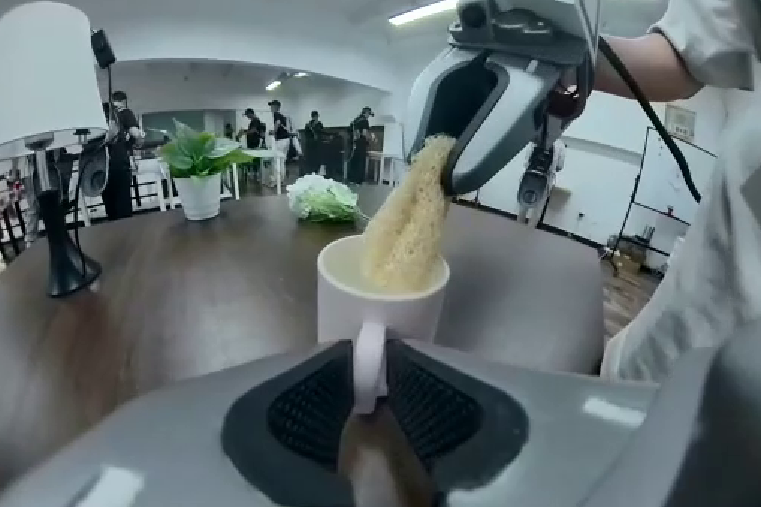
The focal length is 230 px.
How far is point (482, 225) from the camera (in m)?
0.538
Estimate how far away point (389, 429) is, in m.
0.116
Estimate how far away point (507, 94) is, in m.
0.107
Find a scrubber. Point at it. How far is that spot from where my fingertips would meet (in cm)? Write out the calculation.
Where the fingertips would meet: at (380, 332), depth ≈ 11.0 cm
Scrubber: at (413, 225), depth ≈ 12.3 cm
Ahead = object depth - fingertip depth = 12.3 - 11.0 = 1.3 cm
Right of the fingertips ≈ 1.9 cm
Down from the fingertips ≈ -5.5 cm
Straight-line distance = √(ahead² + right² + down²) = √(1.3² + 1.9² + (-5.5)²) = 6.0 cm
